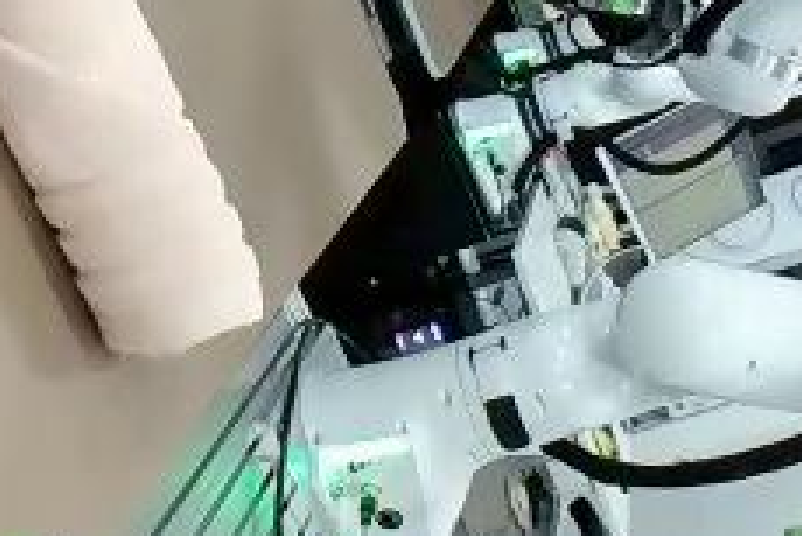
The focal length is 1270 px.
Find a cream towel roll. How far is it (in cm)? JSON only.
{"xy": [85, 103], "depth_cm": 48.3}
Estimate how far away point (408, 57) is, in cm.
202.8
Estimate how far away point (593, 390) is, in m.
1.023
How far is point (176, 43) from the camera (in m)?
0.706
